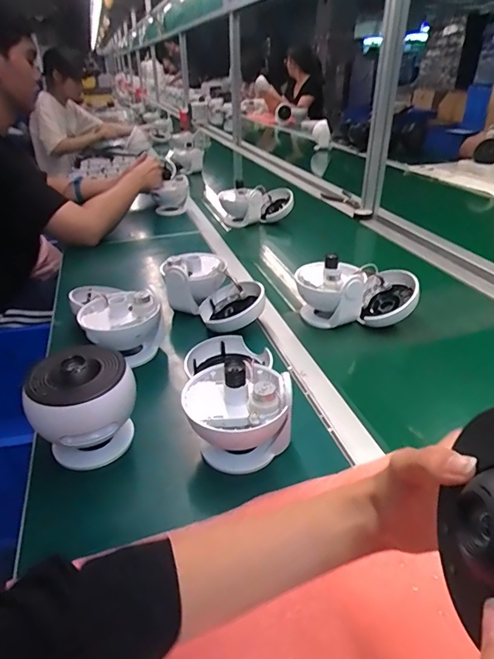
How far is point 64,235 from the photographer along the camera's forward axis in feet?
3.68

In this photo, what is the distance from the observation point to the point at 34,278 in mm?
1210

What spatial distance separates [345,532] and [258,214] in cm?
102.4

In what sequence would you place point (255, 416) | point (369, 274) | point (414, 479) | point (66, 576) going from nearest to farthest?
point (414, 479), point (66, 576), point (255, 416), point (369, 274)

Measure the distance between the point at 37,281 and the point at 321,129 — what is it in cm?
157.3

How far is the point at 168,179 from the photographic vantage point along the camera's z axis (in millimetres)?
1286

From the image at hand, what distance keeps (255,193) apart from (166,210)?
29.7 cm

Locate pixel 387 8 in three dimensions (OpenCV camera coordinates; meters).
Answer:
(0.319, -0.732, 0.995)

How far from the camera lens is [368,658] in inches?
12.69

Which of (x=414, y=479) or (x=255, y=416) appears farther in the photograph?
(x=255, y=416)

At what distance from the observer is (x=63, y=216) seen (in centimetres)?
101.6

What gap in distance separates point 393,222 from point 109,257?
819 millimetres

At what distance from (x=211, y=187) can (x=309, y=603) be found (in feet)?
5.24

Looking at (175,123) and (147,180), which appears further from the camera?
(175,123)

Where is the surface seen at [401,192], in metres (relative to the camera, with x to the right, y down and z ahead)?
(0.628, -0.556, 1.774)

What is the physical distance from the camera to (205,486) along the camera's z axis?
51.1 centimetres

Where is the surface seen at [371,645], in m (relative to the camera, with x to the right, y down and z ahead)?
(0.093, 0.238, 0.329)

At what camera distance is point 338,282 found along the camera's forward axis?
2.266 ft

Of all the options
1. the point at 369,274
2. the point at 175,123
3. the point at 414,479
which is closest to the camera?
the point at 414,479

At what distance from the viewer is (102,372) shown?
1.543 feet

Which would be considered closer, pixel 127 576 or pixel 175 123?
pixel 127 576

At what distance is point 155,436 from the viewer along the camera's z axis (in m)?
0.54

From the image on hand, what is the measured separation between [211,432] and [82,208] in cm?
82.4
